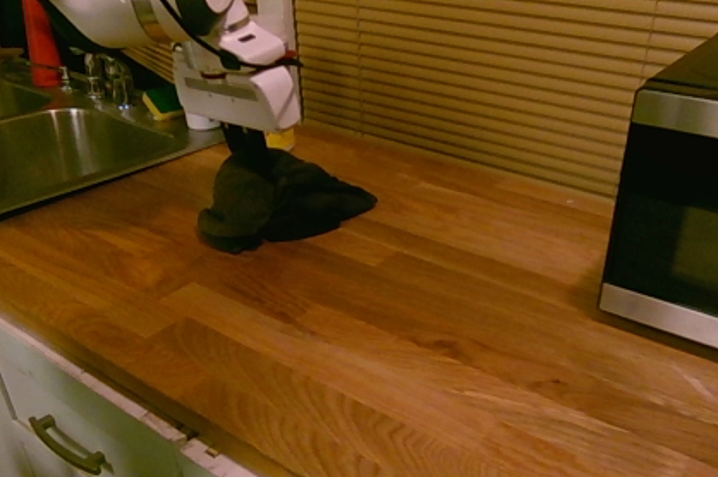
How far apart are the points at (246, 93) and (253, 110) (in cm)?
2.1
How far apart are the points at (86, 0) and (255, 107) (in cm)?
20.6
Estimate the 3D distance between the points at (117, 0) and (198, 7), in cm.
7.7
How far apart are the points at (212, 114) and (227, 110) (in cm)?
3.8
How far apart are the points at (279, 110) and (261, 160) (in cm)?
11.8
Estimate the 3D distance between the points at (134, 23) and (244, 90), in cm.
15.4
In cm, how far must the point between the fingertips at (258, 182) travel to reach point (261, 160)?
4.1
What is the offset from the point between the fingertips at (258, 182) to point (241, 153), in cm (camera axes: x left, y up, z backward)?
1.7, 3.4, 2.9
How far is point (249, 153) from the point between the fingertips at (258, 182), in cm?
5.6
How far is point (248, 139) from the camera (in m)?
0.861
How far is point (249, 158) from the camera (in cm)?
88.2
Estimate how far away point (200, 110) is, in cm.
88.4
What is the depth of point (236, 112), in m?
0.833
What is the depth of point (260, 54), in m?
0.761
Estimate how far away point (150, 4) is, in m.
0.658
